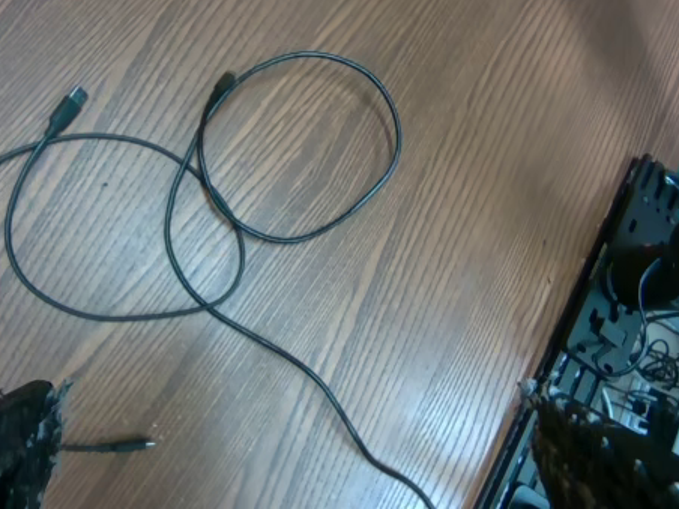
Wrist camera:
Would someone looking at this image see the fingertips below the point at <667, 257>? yes
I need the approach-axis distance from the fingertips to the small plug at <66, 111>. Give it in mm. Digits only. 338
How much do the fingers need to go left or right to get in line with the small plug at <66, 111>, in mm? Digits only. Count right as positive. -197
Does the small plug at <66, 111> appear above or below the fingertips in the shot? above
